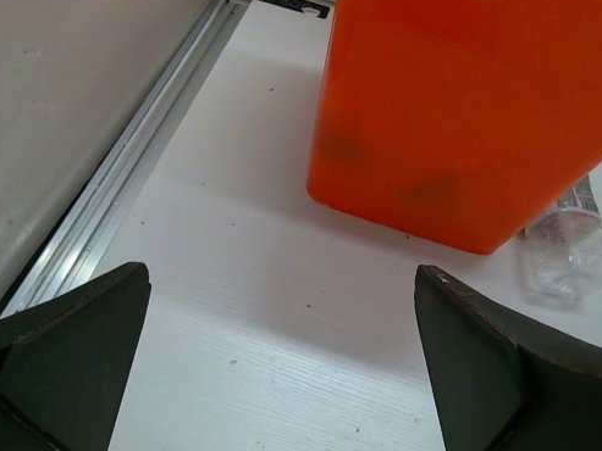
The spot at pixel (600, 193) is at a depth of 60.3 cm.
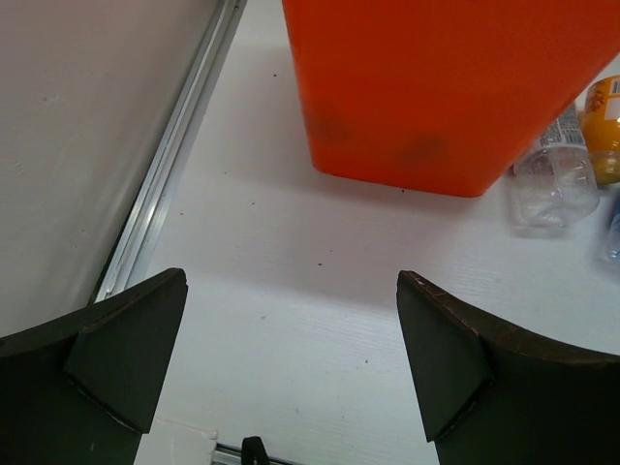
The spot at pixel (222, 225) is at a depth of 47.7 cm.
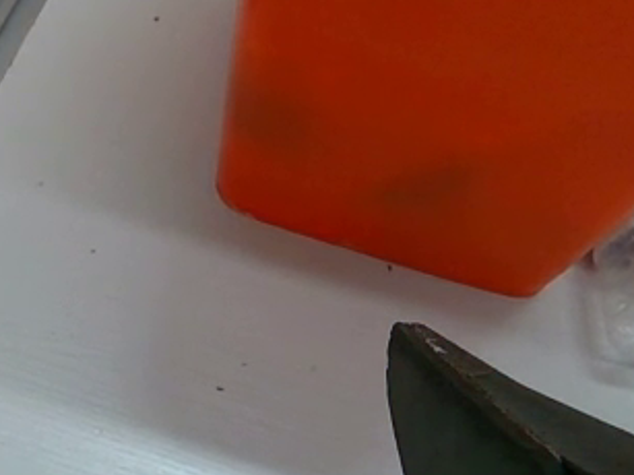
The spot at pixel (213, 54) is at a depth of 59.9 cm.
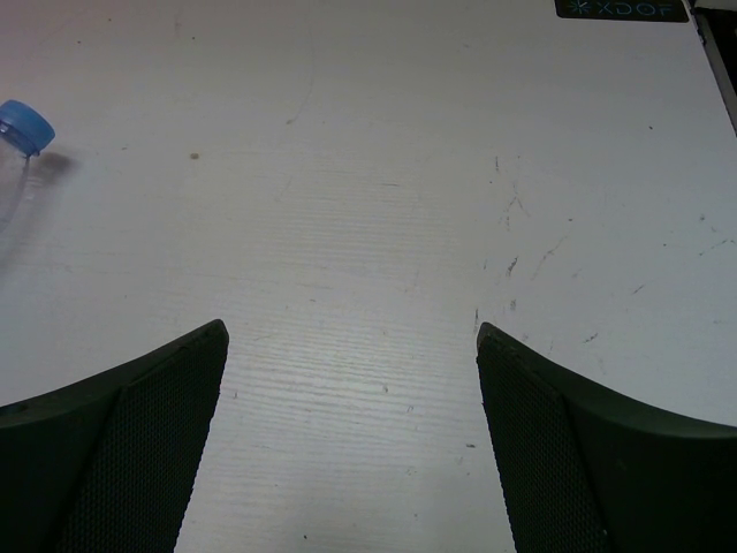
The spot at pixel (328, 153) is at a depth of 32.2 cm.
